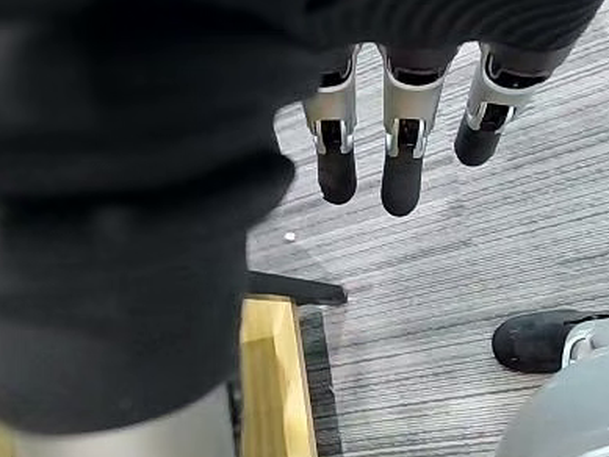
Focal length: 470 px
(1) How far is pixel [144, 451] from pixel [420, 320], in mm? Number only.
Solution: 533
(2) What distance separates pixel [144, 451] from the camera, in mm? Number only.
Solution: 63
(3) Could you estimate how far pixel [420, 320] is from the camera, in mm? Number only.
Solution: 564
(4) Between pixel [572, 100] and pixel [168, 125], which is nearer the lens?
Solution: pixel [168, 125]
(5) Which of pixel [357, 7] or pixel [395, 362] is the shorter distance from the camera?
Solution: pixel [357, 7]
